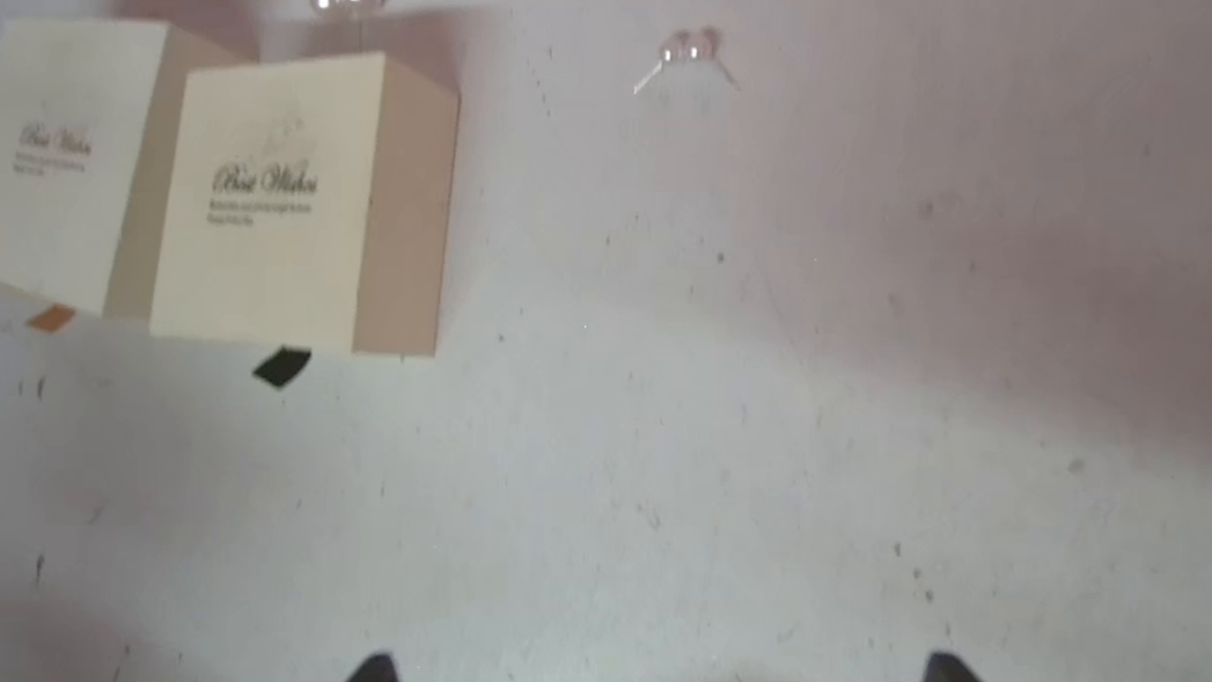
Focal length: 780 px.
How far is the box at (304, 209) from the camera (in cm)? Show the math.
Actual size ≈ 7.7 cm
Edge pixels: (291, 345), (320, 59)
Apparent size = √((320 - 291)² + (345 - 59)²) = 287 px
Distance = focal length × actual size / apparent size = 780 × 7.7 / 287 = 20.9 cm
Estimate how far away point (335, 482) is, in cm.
24.9
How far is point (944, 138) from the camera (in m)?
0.20
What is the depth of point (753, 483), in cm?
19.9
